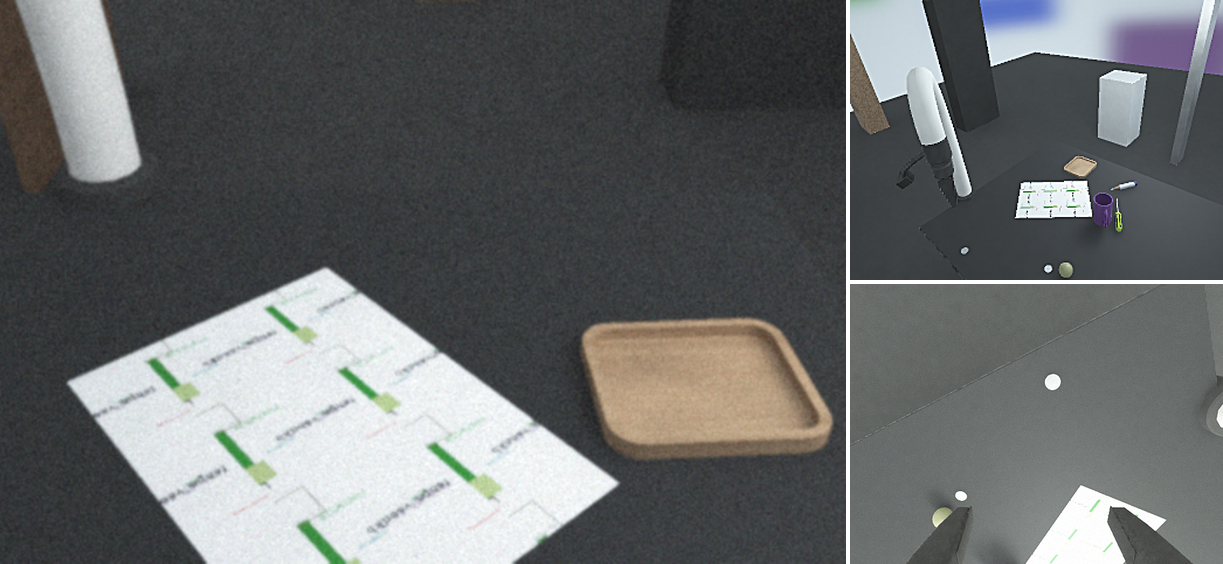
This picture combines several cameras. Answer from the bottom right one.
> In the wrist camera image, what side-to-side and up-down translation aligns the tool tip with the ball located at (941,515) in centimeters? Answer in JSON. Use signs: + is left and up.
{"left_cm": 17.8, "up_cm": -23.7}
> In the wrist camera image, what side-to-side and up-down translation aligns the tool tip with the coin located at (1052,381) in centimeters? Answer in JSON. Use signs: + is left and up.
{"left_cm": -3.9, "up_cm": 3.2}
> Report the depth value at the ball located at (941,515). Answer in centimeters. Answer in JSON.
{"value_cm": 44.6}
